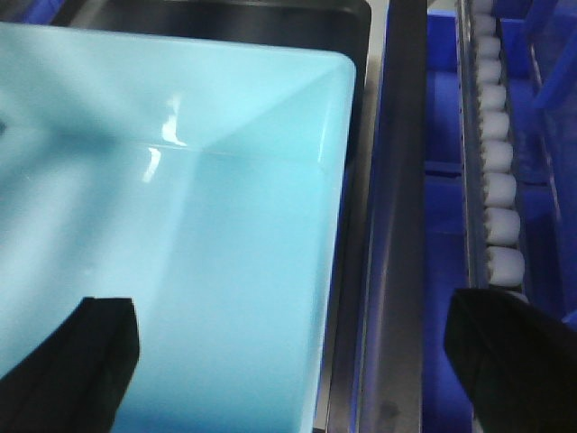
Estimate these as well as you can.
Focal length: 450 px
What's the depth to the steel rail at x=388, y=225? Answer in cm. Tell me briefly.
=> 32.0 cm or so.
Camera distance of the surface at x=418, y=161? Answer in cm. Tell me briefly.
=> 35.3 cm.
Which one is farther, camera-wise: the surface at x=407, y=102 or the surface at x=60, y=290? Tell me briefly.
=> That would be the surface at x=407, y=102.
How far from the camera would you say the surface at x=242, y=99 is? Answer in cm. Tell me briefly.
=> It's roughly 30.4 cm from the lens.
